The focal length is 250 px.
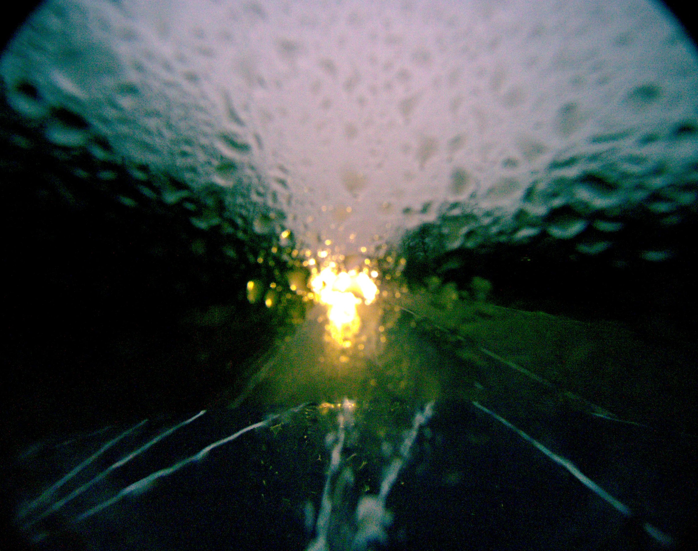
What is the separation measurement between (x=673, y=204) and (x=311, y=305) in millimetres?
16078

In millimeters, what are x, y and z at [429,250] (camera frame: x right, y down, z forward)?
(16061, -5505, 49444)

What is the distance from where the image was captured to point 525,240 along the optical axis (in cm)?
1815

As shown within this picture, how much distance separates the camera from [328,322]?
8.66 meters

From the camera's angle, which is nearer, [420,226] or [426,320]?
[426,320]

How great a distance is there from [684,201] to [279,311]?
57.0ft

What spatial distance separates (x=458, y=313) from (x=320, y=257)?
8308 millimetres

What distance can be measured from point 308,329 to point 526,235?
58.1ft

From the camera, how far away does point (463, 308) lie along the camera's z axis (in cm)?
1088

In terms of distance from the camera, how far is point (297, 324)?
8818 millimetres

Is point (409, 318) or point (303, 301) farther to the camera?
point (303, 301)

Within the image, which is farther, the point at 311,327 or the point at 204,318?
the point at 204,318

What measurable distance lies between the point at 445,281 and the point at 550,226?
13.5 m

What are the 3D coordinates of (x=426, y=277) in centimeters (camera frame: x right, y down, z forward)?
(1050, -13, 3399)

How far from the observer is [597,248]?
44.2 ft

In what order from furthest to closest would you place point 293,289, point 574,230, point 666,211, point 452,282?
point 293,289
point 452,282
point 574,230
point 666,211

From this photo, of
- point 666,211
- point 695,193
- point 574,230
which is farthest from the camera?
point 574,230

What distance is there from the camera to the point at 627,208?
420 inches

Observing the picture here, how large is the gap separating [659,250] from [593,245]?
2.00 m

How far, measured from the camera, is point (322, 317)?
9864 millimetres

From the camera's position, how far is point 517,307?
11068mm

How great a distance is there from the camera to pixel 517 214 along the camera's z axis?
1218 inches

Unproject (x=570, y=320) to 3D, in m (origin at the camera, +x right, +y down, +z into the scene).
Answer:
(7.04, 1.34, 7.84)
